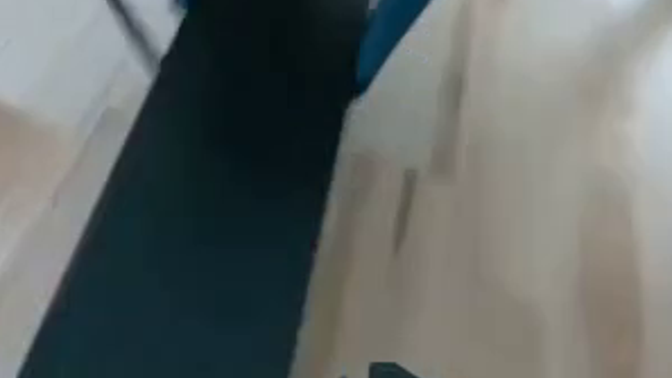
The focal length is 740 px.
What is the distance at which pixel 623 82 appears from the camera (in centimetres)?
40.7

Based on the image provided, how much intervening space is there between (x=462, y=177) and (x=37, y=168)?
0.164 meters

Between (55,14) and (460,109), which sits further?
(460,109)

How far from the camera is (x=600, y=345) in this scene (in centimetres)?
27.4

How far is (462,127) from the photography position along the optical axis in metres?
0.325

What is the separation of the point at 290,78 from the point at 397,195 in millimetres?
101

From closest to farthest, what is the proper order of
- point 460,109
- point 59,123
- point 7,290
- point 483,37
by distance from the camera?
point 7,290 → point 59,123 → point 460,109 → point 483,37

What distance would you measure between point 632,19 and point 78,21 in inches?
13.06

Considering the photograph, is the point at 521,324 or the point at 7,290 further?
the point at 521,324

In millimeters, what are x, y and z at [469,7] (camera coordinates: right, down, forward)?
(67, -91, 392)

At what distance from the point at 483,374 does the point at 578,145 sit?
14.9cm

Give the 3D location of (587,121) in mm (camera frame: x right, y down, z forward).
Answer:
(121, -32, 369)

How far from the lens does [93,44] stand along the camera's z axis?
26.9 cm

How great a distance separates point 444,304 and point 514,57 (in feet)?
0.552

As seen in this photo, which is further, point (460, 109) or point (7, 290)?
point (460, 109)

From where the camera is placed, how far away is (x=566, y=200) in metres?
0.323

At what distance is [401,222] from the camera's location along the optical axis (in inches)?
10.78

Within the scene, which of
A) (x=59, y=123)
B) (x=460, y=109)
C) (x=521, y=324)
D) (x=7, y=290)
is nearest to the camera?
(x=7, y=290)

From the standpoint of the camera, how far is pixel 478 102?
0.342m

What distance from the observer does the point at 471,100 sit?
1.116 feet

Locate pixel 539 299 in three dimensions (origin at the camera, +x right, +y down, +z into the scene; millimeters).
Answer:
(76, 42, 278)

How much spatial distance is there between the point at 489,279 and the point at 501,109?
0.101 m

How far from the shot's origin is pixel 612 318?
0.941 feet
